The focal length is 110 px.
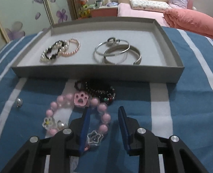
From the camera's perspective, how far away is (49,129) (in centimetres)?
12.0

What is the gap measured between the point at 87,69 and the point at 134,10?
5.386 feet

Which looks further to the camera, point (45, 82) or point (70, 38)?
point (70, 38)

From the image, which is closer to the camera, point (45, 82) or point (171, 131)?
point (171, 131)

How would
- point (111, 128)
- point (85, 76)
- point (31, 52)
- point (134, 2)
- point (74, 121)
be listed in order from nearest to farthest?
1. point (74, 121)
2. point (111, 128)
3. point (85, 76)
4. point (31, 52)
5. point (134, 2)

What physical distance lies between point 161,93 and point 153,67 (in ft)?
0.135

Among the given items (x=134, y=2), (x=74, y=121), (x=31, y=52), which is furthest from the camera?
(x=134, y=2)

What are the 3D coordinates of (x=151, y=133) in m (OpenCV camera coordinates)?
(0.034, 0.035, 0.074)

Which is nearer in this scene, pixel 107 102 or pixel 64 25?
pixel 107 102

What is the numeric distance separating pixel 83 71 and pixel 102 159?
0.117 m

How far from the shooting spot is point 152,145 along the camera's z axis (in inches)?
2.46

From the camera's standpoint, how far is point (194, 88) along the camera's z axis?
0.472 ft

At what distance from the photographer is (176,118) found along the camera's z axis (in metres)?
0.121

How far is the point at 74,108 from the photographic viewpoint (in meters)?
0.146

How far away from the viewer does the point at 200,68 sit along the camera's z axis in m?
0.169

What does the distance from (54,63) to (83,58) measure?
6.5 centimetres

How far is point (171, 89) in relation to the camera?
0.149 meters

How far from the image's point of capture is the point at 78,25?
0.291 m

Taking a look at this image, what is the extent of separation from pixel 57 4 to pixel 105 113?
1852 millimetres

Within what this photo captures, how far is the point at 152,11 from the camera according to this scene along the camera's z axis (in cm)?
127.9

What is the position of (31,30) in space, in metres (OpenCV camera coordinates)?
(-0.852, -0.628, 0.958)

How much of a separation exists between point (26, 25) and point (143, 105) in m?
1.337

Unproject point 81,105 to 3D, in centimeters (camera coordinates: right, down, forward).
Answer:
(-3.2, 2.5, 13.9)
